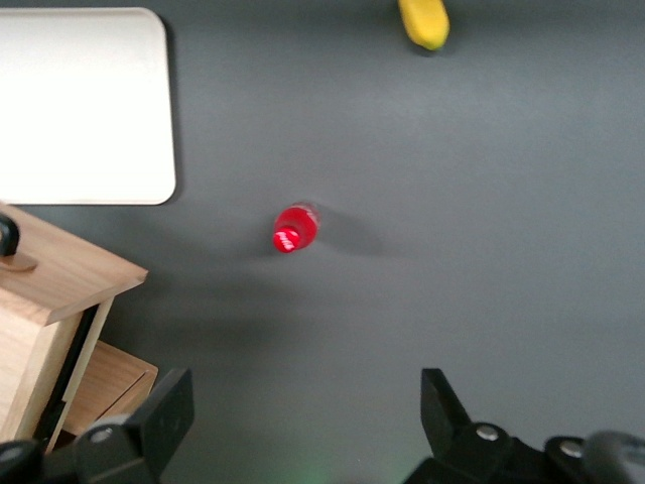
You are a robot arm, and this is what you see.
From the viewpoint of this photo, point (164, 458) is 11.9 centimeters away.
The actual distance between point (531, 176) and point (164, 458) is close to 59.5 centimeters.
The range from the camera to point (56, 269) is 35.8 centimeters.
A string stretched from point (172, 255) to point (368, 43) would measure 42.7 centimeters.
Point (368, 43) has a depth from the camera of 53.9 centimeters.
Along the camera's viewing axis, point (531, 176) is 57.0 centimeters out.
